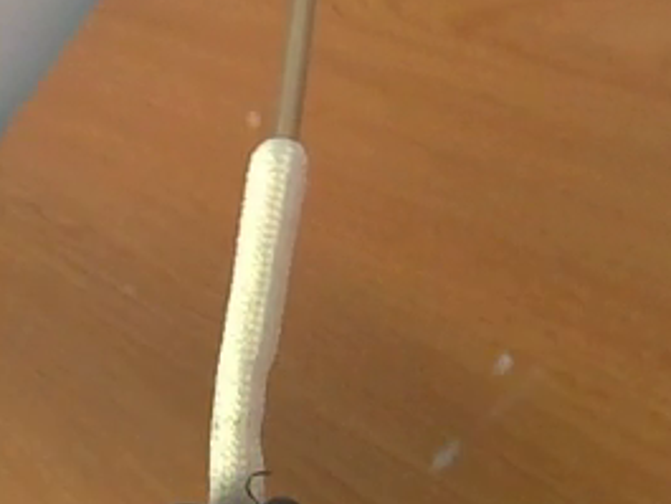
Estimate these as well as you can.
[INFO] closest between the surface at (338, 34) and the surface at (441, 353): The surface at (441, 353)
[INFO] the surface at (411, 348) observed depth: 39.0cm
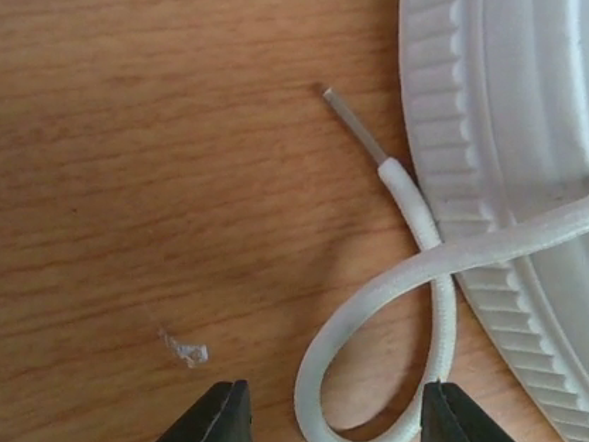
[INFO] closest between the surface at (588, 305) and the surface at (274, 302): The surface at (588, 305)
[INFO] the surface at (51, 438) observed depth: 10.5cm
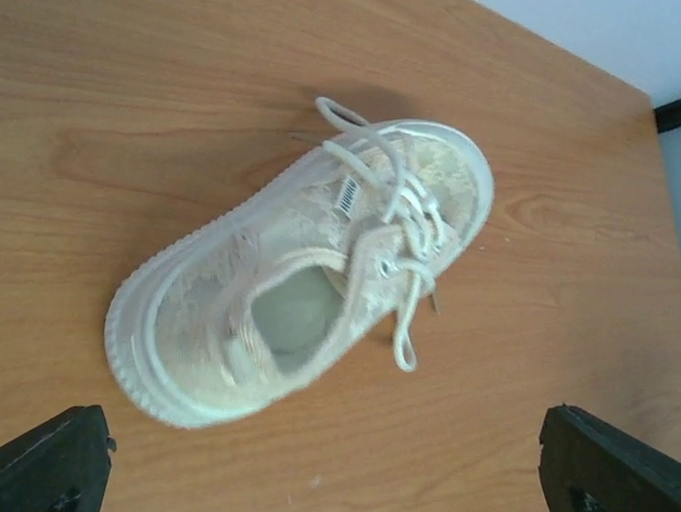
[INFO] closest between the surface at (126, 297) and the surface at (304, 10): The surface at (126, 297)
[INFO] the surface at (59, 456) observed depth: 7.5cm
